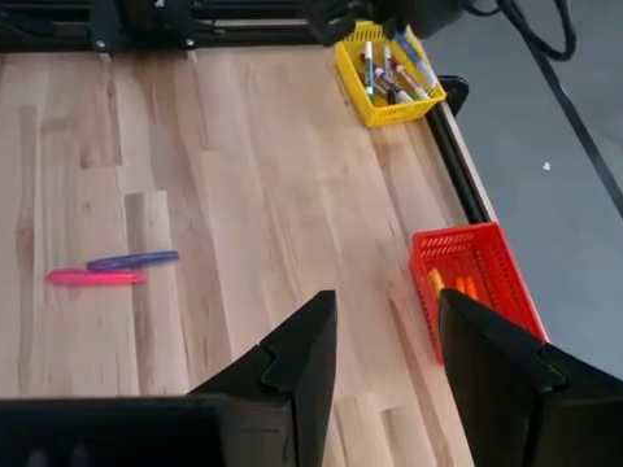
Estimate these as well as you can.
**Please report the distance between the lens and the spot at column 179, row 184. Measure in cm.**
51.0cm

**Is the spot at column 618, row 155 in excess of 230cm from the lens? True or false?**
False

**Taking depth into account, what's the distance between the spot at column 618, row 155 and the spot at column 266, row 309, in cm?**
200.5cm

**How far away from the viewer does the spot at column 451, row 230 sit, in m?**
0.462m

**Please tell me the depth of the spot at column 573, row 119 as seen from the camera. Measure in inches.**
72.2in

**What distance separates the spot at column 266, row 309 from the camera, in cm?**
45.9cm

